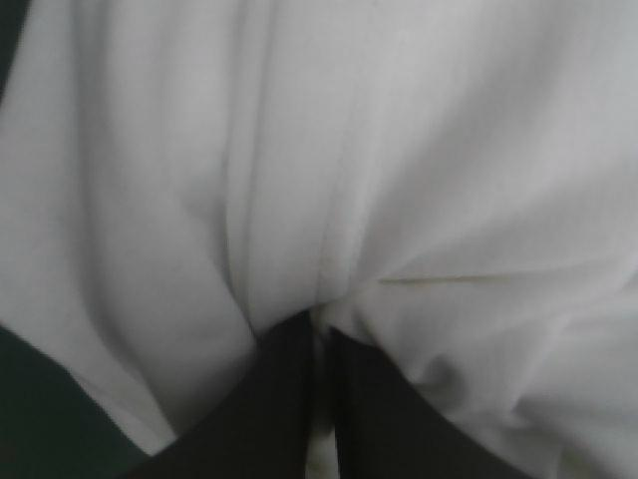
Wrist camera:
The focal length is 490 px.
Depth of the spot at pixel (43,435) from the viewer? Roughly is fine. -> 16 centimetres
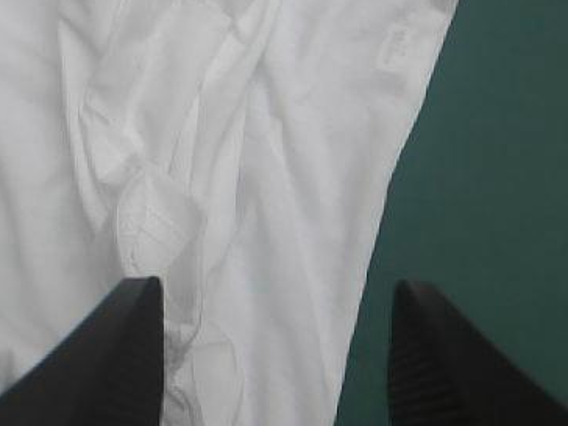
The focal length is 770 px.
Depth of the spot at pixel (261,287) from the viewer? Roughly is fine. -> 32 centimetres
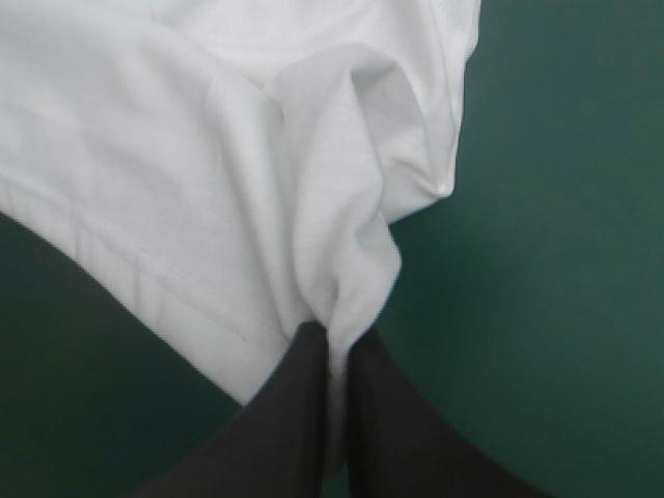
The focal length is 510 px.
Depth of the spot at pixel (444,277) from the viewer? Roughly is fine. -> 20 centimetres
